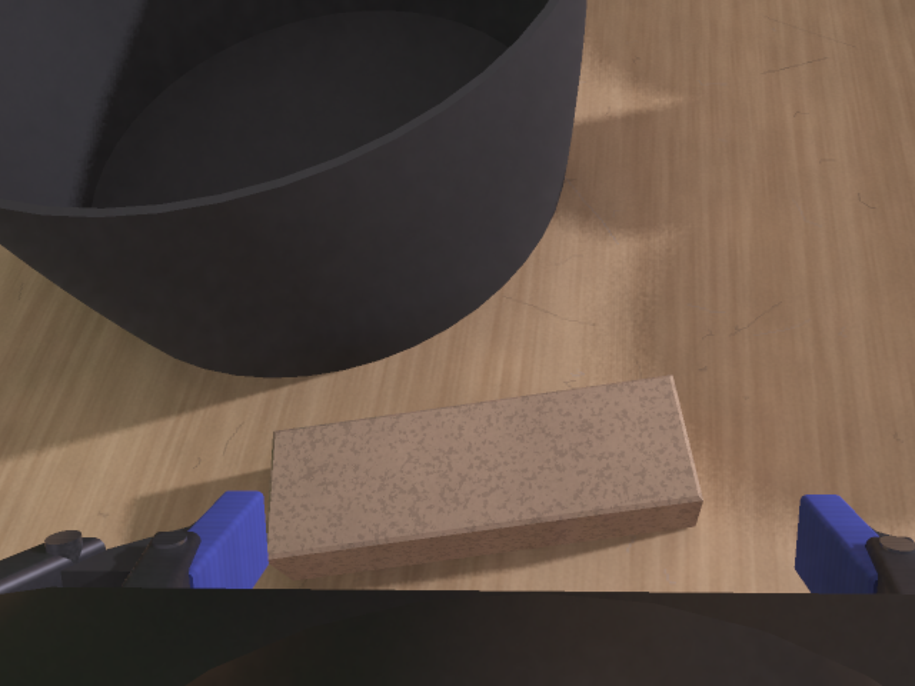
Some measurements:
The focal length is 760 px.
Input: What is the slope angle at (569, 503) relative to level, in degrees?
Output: ~0 degrees
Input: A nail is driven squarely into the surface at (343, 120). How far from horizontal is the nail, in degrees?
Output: ~90 degrees
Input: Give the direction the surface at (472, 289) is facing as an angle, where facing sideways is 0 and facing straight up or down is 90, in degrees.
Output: ~9 degrees
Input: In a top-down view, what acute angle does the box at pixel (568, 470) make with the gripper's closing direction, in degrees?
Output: ~7 degrees
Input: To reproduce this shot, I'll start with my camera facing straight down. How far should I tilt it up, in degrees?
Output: ~33 degrees
